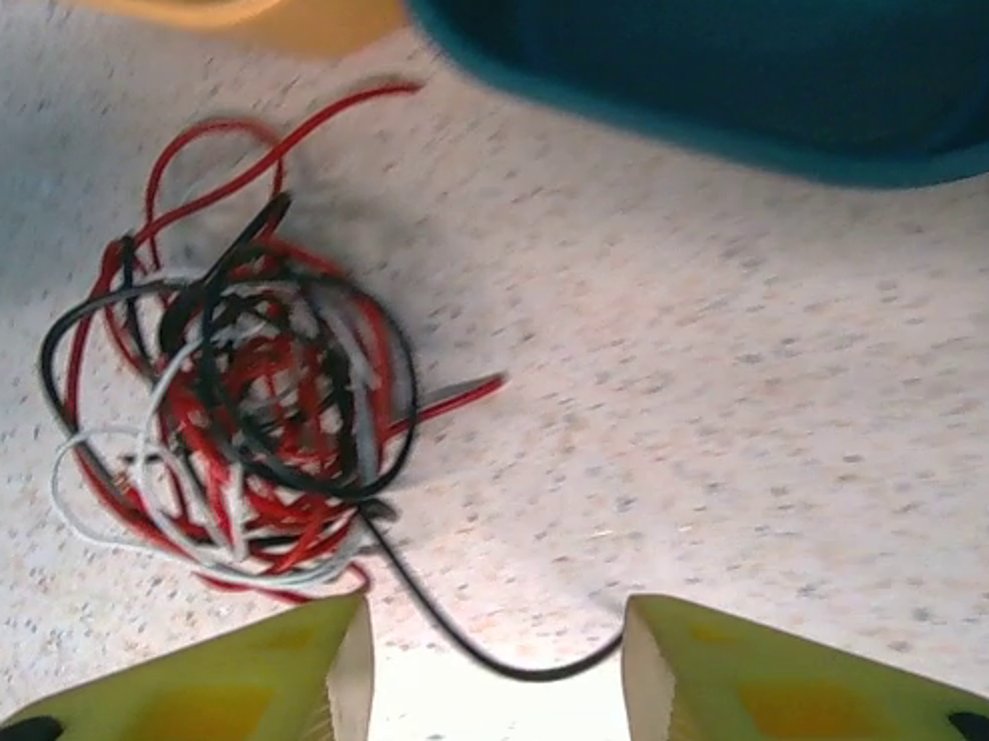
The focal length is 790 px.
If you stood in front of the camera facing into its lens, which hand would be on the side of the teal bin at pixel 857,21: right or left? left
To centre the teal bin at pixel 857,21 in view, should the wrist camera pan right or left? right
